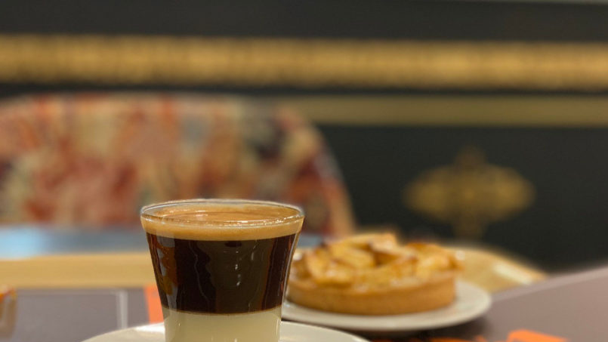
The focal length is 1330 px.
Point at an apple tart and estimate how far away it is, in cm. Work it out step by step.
Pixel: (374, 277)
Opposite edges: (289, 277), (456, 275)
Apparent span = sqrt((456 - 289)^2 + (277 - 275)^2) = 167 px
Physical span: about 9.2 cm
Depth = focal length * physical span / apparent span = 1330 * 9.2 / 167 = 73.3 cm
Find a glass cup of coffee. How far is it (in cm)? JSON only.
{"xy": [222, 285], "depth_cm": 58.0}
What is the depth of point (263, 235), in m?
0.583
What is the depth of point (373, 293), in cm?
70.6
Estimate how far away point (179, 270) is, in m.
0.580
